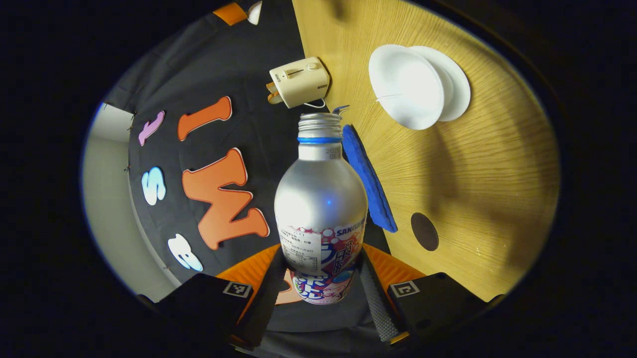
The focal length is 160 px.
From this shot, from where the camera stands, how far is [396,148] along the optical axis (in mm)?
258

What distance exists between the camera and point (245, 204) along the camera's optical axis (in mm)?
526

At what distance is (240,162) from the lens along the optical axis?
53.9cm

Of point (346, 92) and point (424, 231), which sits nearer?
point (424, 231)

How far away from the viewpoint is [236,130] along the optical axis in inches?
21.75

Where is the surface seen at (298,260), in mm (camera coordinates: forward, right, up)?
(98, -15, -62)

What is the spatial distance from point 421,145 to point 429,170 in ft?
0.14

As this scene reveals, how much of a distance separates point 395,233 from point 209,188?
2.262ft

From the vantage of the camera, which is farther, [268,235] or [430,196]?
[268,235]

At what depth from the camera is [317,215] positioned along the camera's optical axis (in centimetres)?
8.4

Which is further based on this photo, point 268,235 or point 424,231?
point 268,235

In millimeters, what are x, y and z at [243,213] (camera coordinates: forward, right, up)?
(525, -276, -128)

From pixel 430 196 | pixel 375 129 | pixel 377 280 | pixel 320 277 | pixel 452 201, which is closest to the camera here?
pixel 377 280

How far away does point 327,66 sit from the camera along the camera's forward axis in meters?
0.34

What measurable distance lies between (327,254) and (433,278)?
7.1cm

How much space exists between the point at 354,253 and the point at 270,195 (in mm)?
477

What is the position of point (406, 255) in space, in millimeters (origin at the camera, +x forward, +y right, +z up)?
(387, 267, -255)

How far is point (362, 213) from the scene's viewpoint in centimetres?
9.5

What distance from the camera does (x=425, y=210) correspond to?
0.780 feet

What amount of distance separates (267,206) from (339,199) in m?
0.49

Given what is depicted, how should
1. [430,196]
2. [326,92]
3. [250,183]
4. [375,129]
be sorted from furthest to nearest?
[250,183] → [326,92] → [375,129] → [430,196]

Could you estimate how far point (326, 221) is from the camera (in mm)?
84

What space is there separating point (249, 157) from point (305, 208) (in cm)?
54.9
